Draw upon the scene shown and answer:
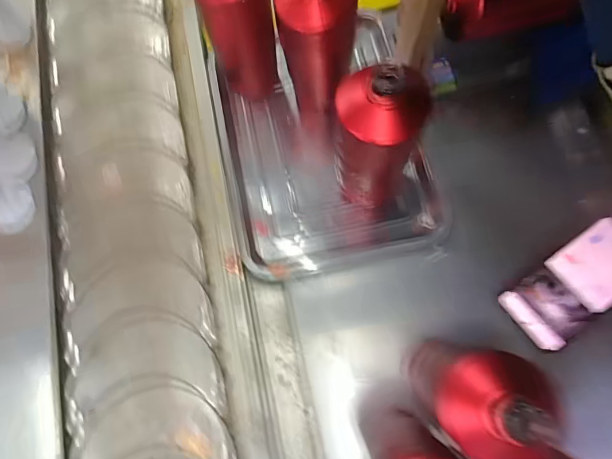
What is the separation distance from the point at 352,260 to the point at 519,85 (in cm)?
31.8

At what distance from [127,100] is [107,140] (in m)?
0.064

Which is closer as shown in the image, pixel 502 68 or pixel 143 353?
pixel 143 353

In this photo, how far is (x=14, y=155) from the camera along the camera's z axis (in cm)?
48.6

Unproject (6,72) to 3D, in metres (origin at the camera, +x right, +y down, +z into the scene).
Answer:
(-0.426, -0.223, 0.529)

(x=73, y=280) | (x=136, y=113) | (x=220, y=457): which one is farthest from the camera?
(x=136, y=113)

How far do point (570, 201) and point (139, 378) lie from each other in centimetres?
61.2

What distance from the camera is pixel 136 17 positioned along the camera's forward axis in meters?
0.564

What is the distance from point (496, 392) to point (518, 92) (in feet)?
1.344

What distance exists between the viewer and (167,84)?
0.535 metres

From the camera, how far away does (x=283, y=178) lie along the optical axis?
52.4 cm

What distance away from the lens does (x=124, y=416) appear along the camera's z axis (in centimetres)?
43.7

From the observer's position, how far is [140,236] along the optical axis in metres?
0.484

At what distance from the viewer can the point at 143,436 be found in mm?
433

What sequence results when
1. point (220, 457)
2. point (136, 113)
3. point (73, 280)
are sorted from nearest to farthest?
point (220, 457), point (73, 280), point (136, 113)

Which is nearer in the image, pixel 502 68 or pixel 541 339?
pixel 541 339

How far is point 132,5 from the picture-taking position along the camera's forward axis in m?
0.567

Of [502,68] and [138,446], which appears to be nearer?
[138,446]

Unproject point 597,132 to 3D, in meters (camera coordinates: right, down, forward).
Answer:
(0.355, -0.119, 0.508)

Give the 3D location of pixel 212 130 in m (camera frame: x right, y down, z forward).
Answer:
(-0.128, -0.134, 0.525)

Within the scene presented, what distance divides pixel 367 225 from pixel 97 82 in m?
0.426

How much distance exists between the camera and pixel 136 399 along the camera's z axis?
1.451ft

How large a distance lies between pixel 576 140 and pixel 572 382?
32.1 cm
